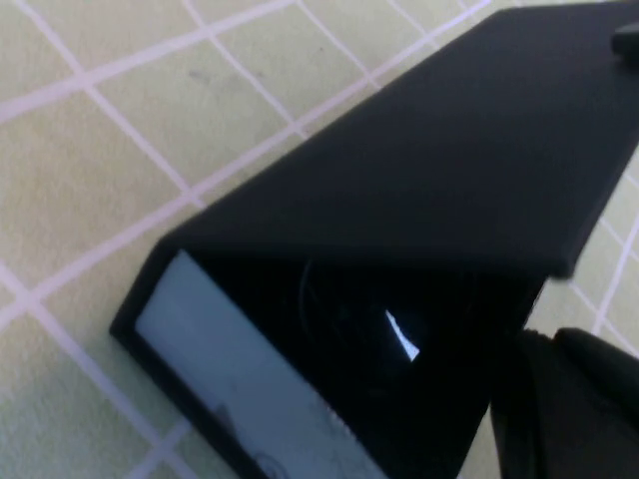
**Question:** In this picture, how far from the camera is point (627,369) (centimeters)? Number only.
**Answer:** 9.4

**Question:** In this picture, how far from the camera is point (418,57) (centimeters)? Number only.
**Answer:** 24.1

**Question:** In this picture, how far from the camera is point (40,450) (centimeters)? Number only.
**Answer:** 11.1

